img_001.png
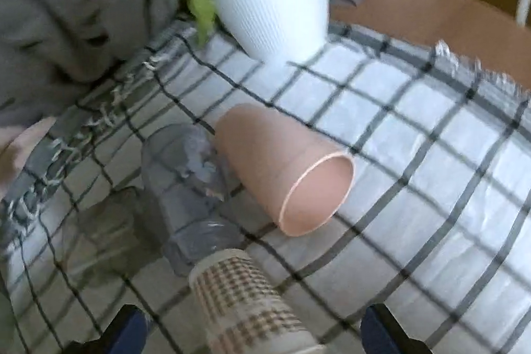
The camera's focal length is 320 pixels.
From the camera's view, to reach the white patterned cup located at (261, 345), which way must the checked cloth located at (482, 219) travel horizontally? left
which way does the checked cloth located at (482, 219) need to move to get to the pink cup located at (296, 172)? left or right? left
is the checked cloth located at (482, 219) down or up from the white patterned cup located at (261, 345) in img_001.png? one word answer up
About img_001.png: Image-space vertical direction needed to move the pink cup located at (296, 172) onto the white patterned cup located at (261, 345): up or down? down
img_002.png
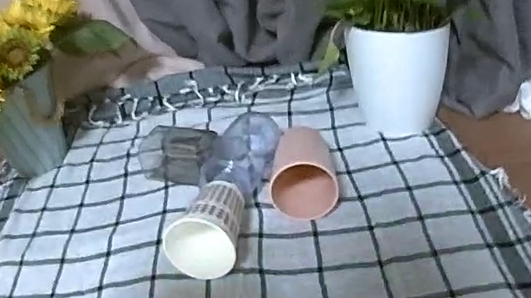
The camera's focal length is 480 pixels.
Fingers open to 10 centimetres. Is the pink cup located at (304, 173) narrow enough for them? yes
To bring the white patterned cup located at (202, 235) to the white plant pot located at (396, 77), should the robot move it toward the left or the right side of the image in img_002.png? right
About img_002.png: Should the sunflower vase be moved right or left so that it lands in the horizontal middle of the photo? right
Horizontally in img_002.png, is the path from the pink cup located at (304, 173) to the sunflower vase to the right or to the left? left
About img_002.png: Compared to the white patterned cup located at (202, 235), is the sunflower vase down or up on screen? up
